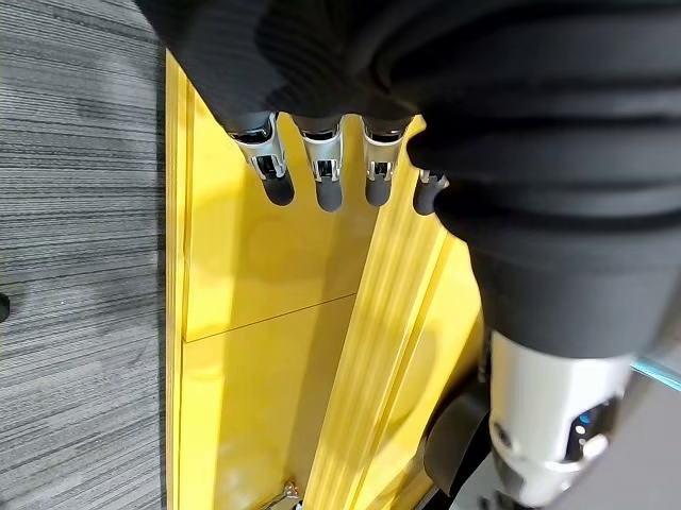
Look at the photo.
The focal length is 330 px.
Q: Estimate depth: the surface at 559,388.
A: 7.4 centimeters
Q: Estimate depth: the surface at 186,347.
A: 47.9 centimeters
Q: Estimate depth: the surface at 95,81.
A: 41.0 centimeters
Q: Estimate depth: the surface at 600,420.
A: 8.2 centimeters
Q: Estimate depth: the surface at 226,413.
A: 57.8 centimeters
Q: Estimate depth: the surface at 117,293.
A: 49.7 centimeters
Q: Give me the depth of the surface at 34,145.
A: 39.2 centimeters
